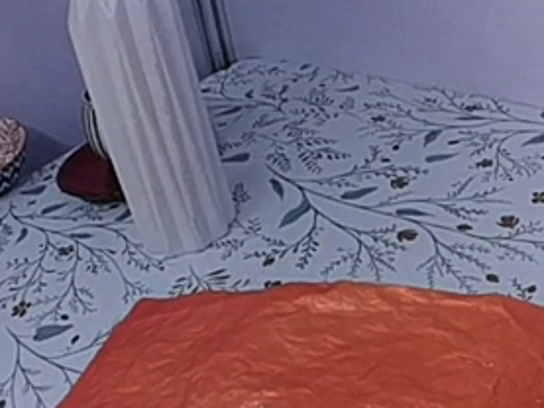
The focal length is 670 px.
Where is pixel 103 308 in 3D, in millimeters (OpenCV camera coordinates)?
(-126, 77, 484)

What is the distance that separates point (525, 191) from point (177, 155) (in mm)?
263

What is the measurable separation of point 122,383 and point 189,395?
57 mm

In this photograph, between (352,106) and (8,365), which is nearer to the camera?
(8,365)

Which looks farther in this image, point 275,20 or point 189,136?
point 275,20

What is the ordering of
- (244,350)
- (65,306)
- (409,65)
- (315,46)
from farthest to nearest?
(315,46), (409,65), (65,306), (244,350)

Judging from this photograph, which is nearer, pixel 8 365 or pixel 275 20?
pixel 8 365

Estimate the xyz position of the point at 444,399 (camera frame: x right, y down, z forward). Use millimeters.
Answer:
(84, 98, 315)

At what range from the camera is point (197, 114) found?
0.478 meters

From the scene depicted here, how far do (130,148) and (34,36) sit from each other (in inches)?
14.58

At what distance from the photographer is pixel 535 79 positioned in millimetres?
588

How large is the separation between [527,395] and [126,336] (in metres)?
0.261

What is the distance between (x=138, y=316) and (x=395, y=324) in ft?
0.633

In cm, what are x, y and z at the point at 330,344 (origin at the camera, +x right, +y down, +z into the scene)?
(3.2, 7.7, 36.3)

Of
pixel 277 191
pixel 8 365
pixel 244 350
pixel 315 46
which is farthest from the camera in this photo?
pixel 315 46

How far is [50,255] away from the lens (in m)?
0.563

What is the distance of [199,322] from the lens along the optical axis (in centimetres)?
41.8

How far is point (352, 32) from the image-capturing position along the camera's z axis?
2.408 ft

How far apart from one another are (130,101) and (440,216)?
239 mm

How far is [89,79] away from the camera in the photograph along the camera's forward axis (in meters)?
0.457

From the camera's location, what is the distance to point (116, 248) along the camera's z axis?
0.551m

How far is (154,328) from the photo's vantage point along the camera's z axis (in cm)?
43.4

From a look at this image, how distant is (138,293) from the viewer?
19.27 inches
